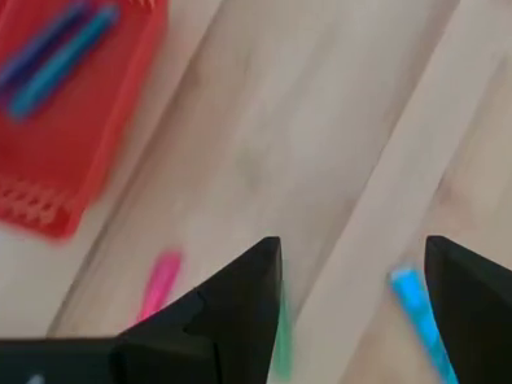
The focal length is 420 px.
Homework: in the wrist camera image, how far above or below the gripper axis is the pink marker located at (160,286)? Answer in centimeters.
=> Approximately 9.5 cm down.
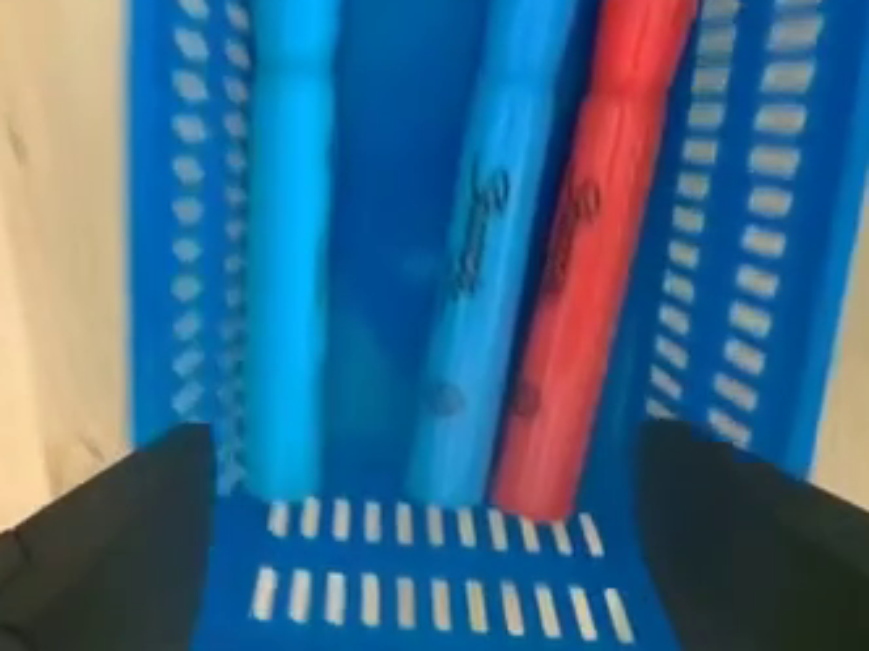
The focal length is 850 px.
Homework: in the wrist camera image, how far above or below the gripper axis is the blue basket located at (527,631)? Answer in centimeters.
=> Approximately 6.0 cm down.
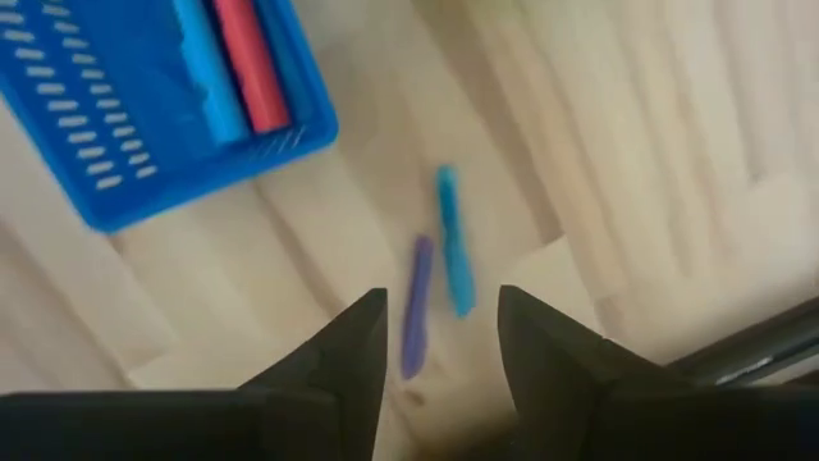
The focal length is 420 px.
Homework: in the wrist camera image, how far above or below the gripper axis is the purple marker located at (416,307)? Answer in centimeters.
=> Approximately 7.5 cm down.
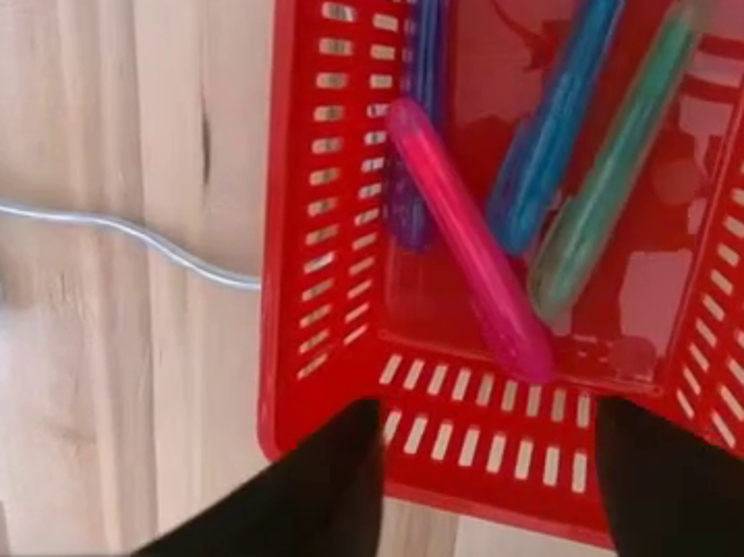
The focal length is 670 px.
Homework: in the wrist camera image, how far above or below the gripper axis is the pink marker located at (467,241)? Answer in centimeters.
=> Approximately 1.3 cm up.
